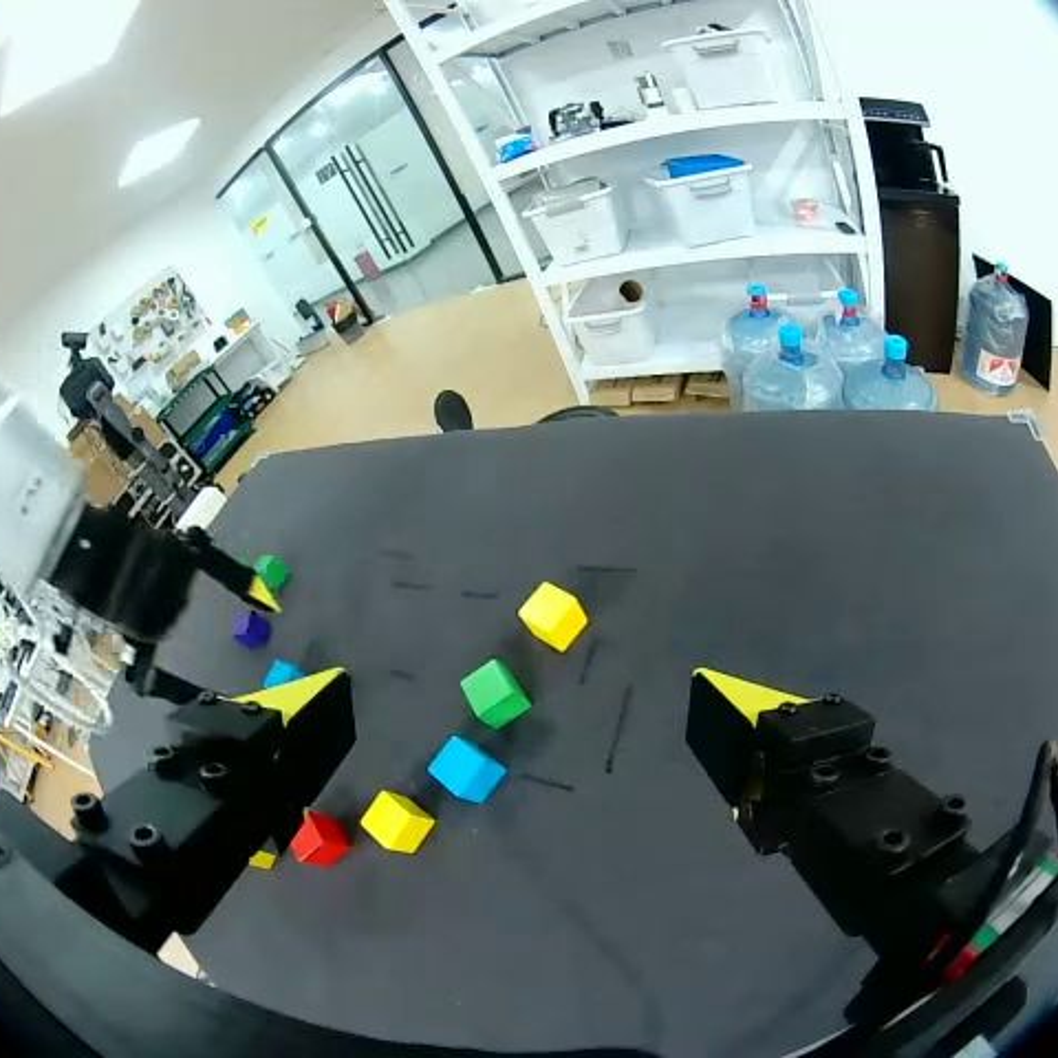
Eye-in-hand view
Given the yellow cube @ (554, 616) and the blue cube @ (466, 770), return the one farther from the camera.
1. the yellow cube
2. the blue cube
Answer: 1
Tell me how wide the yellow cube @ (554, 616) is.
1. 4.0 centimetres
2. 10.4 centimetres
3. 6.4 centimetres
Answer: 1
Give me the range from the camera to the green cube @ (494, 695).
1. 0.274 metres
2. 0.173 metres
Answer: 1
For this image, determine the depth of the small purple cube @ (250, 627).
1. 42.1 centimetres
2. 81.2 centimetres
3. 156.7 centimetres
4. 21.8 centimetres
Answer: 1
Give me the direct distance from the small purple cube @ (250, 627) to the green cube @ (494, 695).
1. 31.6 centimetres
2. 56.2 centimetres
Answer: 1
